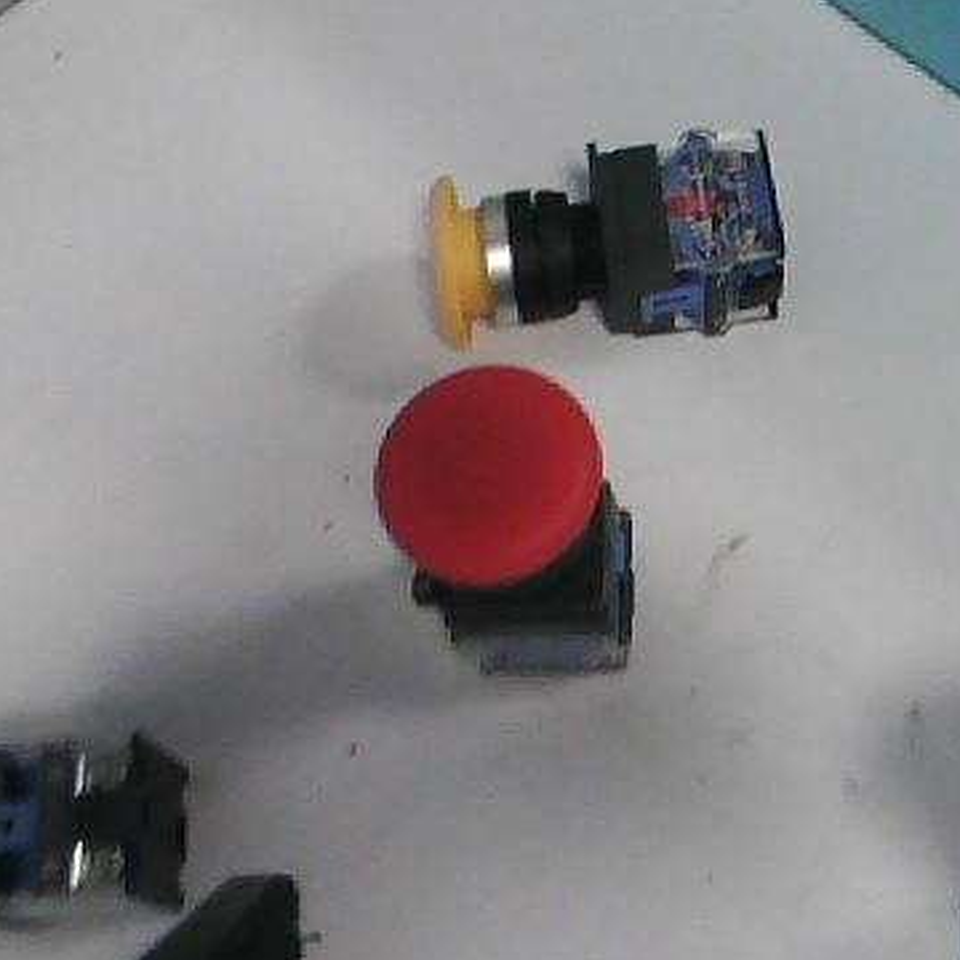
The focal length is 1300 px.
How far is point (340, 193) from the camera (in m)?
0.32
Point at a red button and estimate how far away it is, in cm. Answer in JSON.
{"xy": [489, 476], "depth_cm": 20.7}
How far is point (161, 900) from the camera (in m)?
0.25
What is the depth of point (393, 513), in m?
0.21
